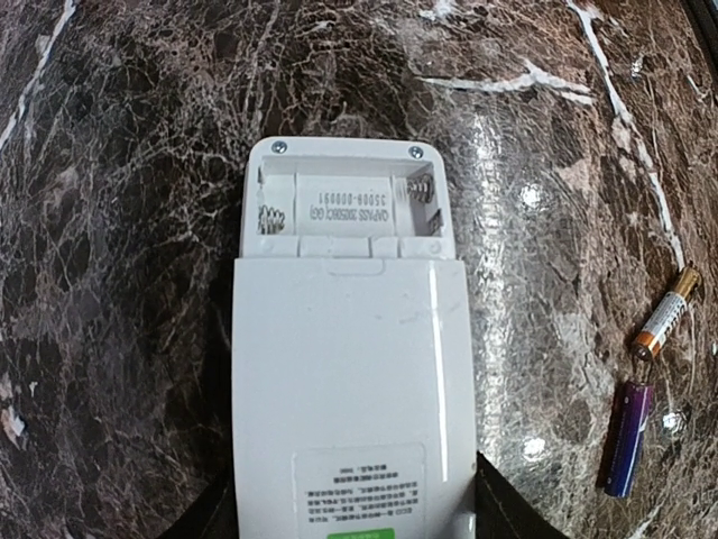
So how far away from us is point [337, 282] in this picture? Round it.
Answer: 8 cm
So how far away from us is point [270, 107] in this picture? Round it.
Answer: 11 cm
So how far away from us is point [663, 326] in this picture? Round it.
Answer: 10 cm
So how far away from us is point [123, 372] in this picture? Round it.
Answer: 10 cm
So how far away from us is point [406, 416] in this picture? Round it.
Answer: 8 cm
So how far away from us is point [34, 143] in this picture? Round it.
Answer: 10 cm
